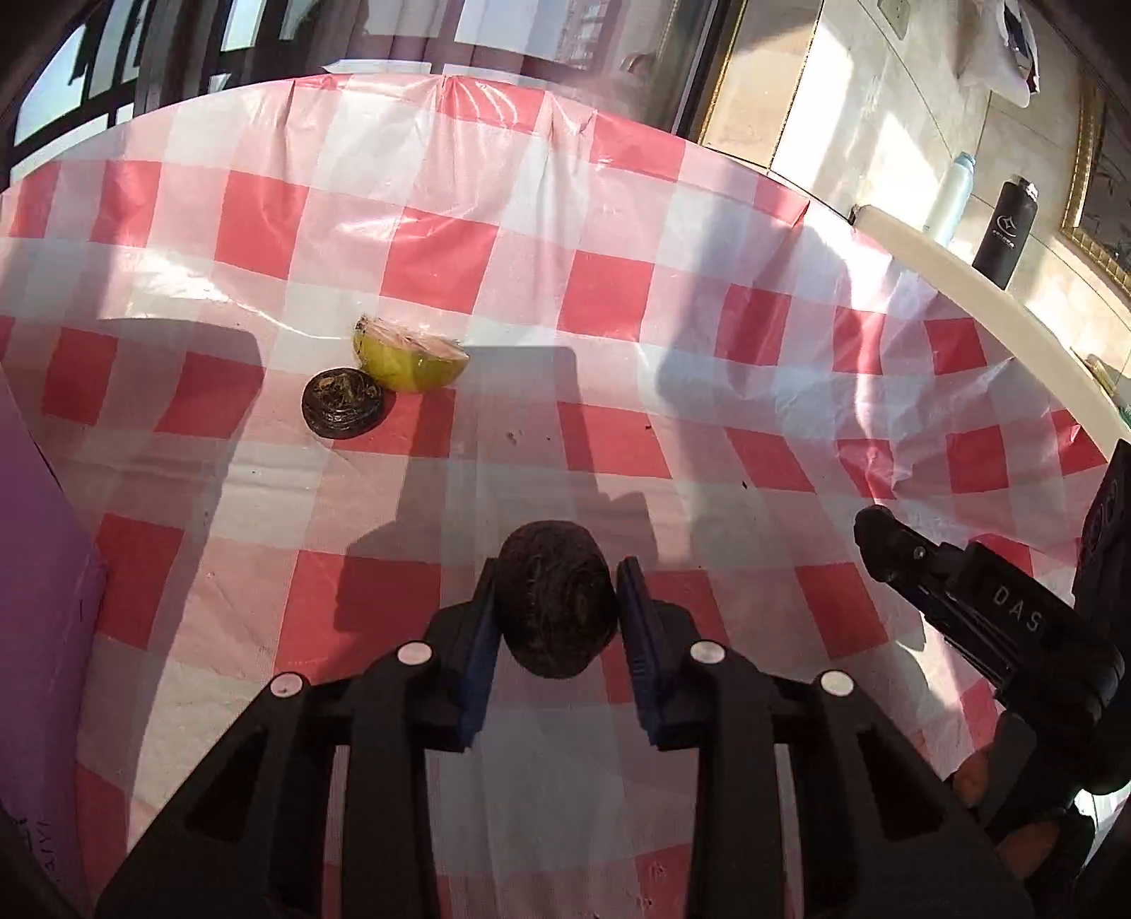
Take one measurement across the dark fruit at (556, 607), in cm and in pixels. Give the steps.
Real size ≈ 4.1 cm
Edge pixels: (534, 522), (574, 676)
Size in pixels = √((574 − 534)² + (676 − 522)²) = 159 px
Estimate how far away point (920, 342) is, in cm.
27.8
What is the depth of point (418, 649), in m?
0.076
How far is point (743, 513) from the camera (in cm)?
21.8
